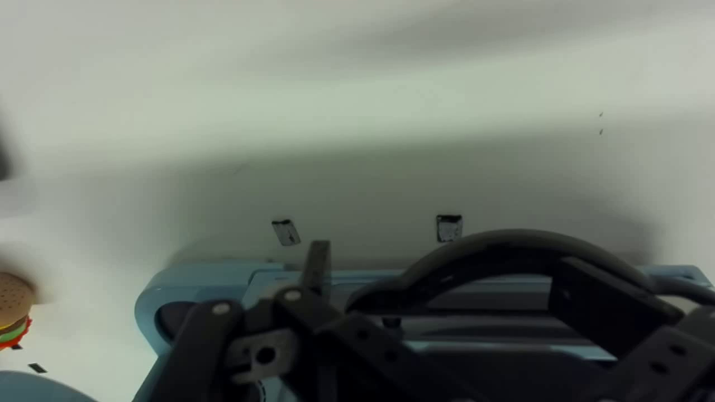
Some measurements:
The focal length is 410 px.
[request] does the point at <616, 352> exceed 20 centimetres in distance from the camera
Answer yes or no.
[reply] no
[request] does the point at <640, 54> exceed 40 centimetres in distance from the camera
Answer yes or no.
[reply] no
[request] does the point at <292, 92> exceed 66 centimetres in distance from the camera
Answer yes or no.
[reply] no
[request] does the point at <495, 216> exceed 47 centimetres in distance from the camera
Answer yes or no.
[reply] no
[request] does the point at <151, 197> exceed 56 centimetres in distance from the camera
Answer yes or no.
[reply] no
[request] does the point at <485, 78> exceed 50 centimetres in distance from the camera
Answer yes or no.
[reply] no
